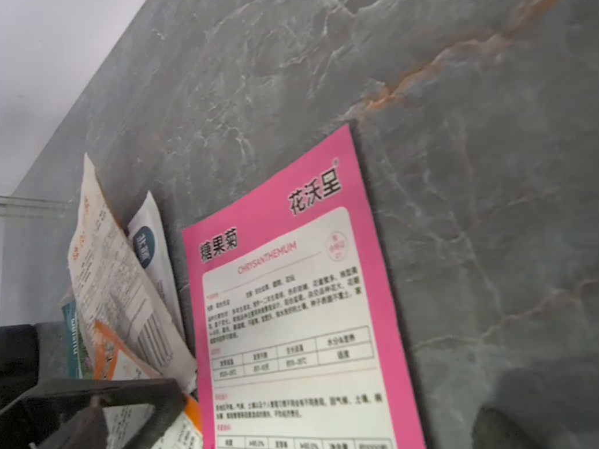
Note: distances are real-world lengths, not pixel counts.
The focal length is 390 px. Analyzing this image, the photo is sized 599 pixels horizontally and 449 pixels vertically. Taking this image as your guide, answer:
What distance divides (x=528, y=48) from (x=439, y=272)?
0.187 feet

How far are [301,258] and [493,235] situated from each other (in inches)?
2.66

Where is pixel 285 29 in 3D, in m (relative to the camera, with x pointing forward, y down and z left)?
(0.163, -0.077, 0.006)

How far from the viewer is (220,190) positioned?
0.623ft

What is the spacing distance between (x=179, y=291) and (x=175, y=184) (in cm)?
5.8

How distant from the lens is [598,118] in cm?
8.7

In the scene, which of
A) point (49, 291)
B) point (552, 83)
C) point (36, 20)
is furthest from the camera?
point (49, 291)

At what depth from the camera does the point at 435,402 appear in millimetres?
108

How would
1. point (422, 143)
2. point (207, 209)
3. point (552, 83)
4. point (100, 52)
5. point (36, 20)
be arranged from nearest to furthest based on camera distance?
point (552, 83) → point (422, 143) → point (207, 209) → point (36, 20) → point (100, 52)

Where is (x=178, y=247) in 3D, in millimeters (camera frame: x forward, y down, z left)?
(217, 12, 68)

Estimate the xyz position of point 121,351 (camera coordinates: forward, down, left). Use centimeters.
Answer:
(23.8, 7.3, 11.1)

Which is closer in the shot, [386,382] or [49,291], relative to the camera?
[386,382]

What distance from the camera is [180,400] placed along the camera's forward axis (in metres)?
0.191

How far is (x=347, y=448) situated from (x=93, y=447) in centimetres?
7.5

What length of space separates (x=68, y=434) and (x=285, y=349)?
79 millimetres

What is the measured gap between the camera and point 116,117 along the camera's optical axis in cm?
30.2

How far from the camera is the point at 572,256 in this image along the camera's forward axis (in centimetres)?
8.8

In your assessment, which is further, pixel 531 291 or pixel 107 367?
pixel 107 367

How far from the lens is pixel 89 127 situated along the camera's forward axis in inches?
13.77

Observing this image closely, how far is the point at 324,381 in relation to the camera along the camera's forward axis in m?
0.134

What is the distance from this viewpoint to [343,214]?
133 mm

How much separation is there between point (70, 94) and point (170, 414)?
360 millimetres

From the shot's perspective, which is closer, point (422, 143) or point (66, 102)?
point (422, 143)
